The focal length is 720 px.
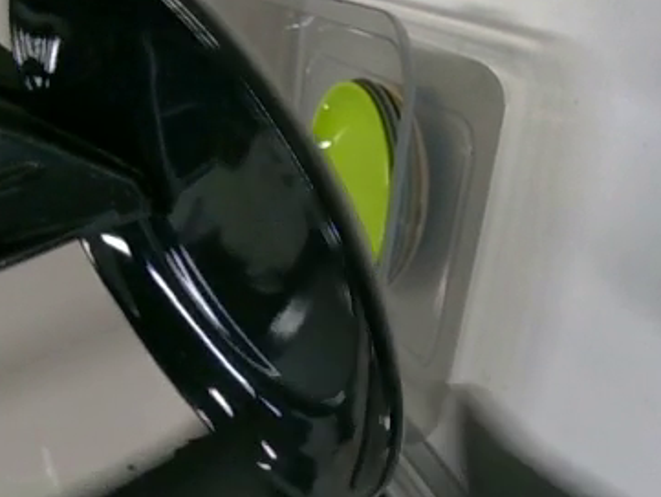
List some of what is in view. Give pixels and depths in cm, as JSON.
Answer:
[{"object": "green plate", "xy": [361, 164], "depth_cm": 52.7}, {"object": "bin", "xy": [455, 239], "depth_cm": 47.4}]

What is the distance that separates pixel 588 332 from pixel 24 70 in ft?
0.930

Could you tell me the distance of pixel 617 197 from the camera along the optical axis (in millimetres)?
347

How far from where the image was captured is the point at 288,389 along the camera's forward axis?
207 mm

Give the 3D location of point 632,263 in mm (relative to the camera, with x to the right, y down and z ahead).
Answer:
(146, 7, 337)

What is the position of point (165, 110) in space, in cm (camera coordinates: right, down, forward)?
(-4.2, -3.5, 19.0)

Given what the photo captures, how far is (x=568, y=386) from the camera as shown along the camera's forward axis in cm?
38.1

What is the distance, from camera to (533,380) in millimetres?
408

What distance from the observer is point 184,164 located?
0.653ft

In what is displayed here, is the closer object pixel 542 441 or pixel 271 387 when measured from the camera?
pixel 271 387

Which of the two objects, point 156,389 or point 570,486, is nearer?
point 570,486

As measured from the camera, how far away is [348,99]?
20.82 inches

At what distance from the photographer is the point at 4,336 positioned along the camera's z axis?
787 mm

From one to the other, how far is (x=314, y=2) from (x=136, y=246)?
0.275 metres

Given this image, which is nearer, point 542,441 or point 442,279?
point 542,441

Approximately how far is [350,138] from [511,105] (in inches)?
5.66

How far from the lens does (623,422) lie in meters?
0.110

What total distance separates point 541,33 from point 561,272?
132 millimetres
